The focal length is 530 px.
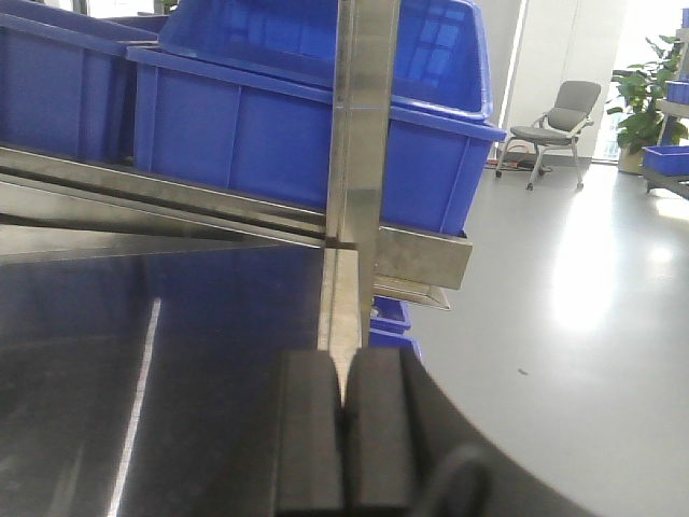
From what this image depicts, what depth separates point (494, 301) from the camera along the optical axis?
2.076m

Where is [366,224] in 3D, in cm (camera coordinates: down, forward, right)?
(-1.9, 60.6, 2.4)

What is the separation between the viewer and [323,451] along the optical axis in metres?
0.084

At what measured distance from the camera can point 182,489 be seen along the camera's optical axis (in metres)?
0.277

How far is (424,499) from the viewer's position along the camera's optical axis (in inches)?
3.05

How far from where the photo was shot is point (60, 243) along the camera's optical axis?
0.571 meters

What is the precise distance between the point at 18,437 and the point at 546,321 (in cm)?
189.9

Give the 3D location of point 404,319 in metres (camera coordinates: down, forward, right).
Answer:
(0.185, 1.266, 0.141)

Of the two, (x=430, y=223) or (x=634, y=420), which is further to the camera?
(x=634, y=420)

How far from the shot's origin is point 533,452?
134.5 cm

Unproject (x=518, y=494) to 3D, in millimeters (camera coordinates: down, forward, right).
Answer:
(33, 69, 22)

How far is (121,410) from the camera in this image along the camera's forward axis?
1.081 ft

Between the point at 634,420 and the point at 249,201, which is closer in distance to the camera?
the point at 249,201

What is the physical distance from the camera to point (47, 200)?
2.026ft

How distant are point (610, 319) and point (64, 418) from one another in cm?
205.4

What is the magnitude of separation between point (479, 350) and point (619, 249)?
1354mm

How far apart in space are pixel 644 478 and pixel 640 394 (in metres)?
0.366

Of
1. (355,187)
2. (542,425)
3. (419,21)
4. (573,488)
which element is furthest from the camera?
(542,425)

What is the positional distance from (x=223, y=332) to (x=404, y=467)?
357 millimetres

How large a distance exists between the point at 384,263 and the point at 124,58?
0.406 metres

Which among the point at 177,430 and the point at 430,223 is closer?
the point at 177,430

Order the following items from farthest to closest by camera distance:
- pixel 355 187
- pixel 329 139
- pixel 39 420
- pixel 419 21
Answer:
pixel 419 21, pixel 329 139, pixel 355 187, pixel 39 420

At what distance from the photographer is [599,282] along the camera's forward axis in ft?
7.545
